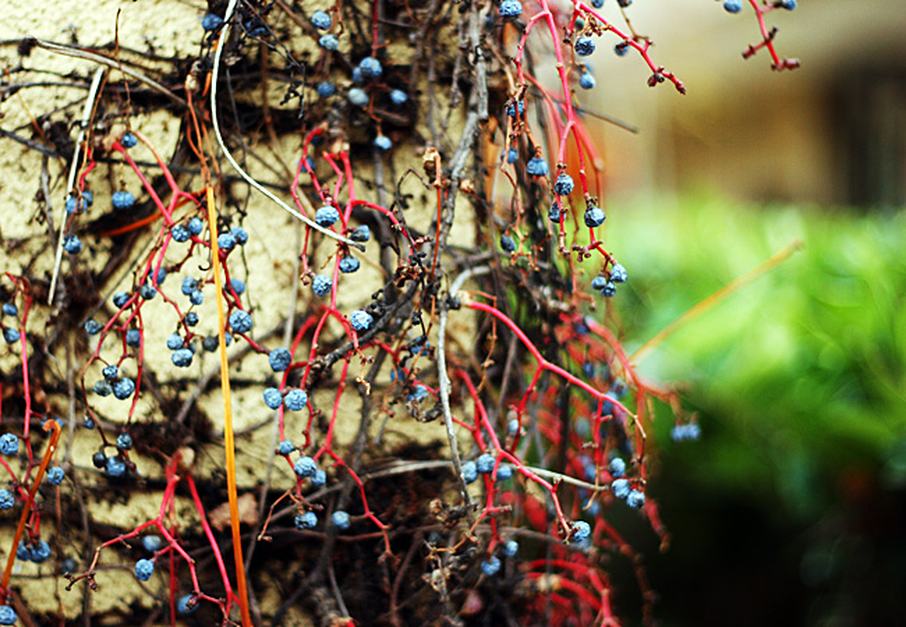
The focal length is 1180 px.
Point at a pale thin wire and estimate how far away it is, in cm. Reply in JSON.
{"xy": [73, 179], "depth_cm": 41.4}
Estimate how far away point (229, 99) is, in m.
0.428
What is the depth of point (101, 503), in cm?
43.6
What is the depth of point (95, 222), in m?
0.434
